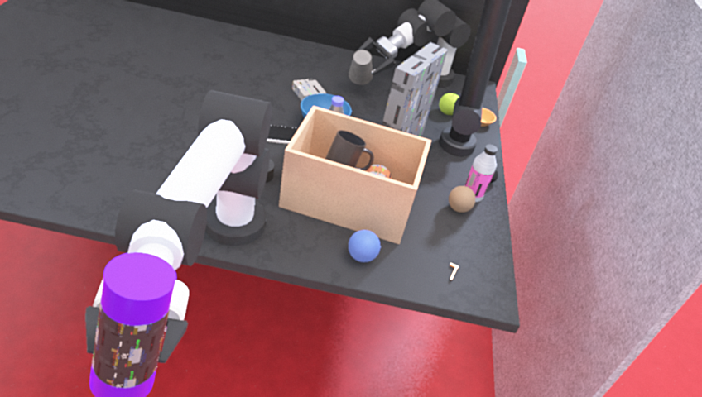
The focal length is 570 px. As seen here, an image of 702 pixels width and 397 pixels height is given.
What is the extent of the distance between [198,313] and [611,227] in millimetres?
1404

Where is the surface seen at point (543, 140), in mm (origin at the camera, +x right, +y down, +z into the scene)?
(707, -214, 2111)

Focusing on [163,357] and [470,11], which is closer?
[163,357]

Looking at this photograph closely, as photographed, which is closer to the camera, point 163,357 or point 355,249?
point 163,357

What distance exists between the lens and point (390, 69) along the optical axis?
6.453 feet

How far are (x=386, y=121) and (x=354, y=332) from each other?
94.7 centimetres

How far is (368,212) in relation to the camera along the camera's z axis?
1.306m

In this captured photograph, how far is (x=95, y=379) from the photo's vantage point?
0.693 m

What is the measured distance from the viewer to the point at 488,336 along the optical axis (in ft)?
7.245

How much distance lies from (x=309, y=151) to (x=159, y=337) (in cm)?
86.8

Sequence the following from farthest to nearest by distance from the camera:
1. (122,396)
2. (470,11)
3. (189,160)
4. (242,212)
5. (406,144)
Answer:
(470,11)
(406,144)
(242,212)
(189,160)
(122,396)

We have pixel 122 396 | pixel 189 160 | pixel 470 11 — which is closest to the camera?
pixel 122 396

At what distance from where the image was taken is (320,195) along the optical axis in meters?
1.314

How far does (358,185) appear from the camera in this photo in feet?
4.157

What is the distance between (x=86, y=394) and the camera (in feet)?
5.849

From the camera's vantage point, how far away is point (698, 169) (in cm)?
111.0

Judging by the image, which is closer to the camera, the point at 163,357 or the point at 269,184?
the point at 163,357

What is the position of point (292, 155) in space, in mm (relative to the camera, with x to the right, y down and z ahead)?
(-128, -96, 1262)

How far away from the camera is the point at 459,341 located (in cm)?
216.9

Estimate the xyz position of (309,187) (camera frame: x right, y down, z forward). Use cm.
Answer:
(-9.5, -2.5, 130.8)

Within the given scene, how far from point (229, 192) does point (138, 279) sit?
1.846 ft

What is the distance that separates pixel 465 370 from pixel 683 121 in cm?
120.8

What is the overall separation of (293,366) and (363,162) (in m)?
0.873
